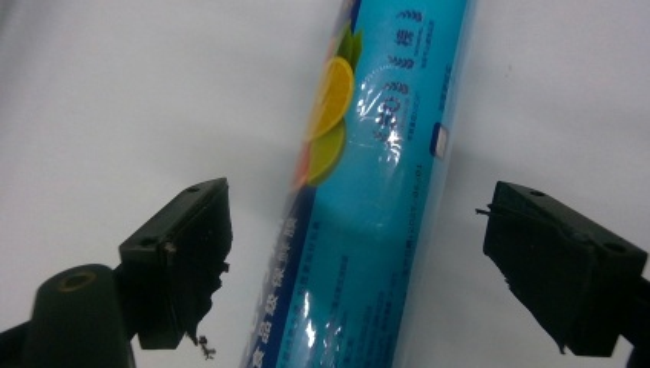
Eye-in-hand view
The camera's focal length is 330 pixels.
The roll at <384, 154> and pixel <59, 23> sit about 22 centimetres from each other.
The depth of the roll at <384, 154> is 11 centimetres.
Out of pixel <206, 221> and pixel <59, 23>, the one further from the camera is pixel <59, 23>.
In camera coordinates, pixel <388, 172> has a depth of 11 centimetres.
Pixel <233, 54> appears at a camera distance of 19 centimetres.
